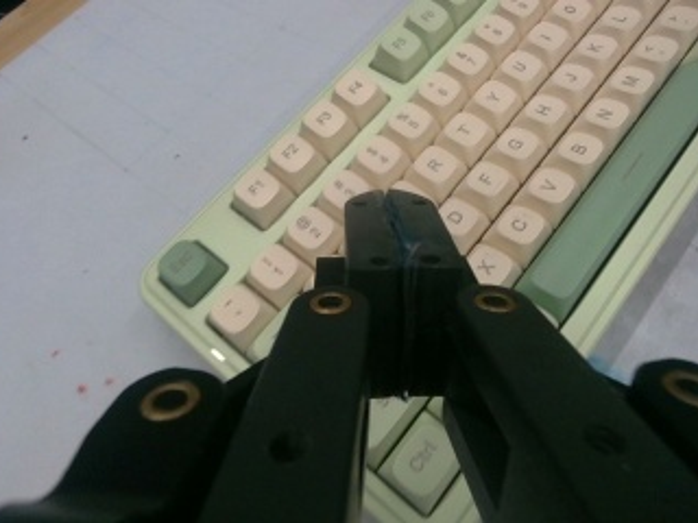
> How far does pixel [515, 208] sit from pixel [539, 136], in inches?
1.4 inches
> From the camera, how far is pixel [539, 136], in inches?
6.8 inches
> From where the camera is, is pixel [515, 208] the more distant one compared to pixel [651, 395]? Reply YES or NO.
YES
